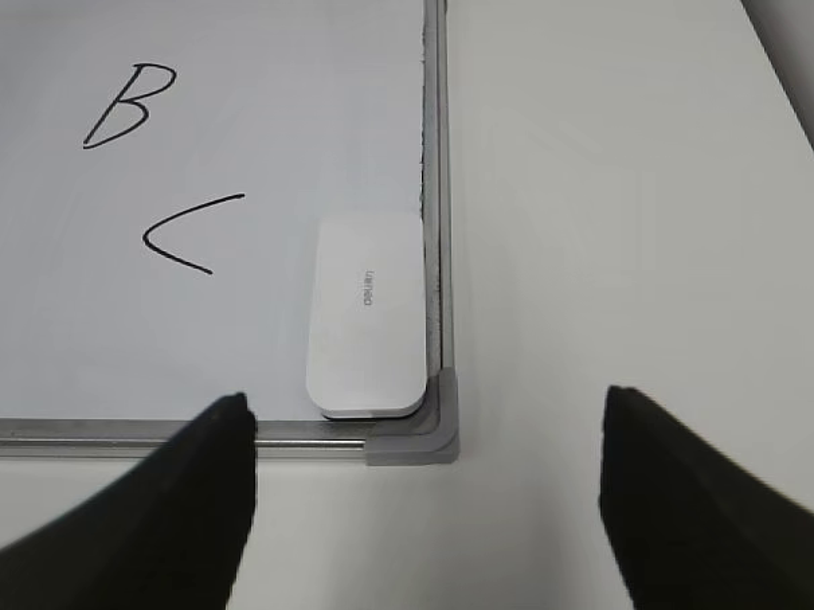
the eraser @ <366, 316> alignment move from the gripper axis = left: 1.1 in; down: 3.3 in
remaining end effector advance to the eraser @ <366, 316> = 8.7 in
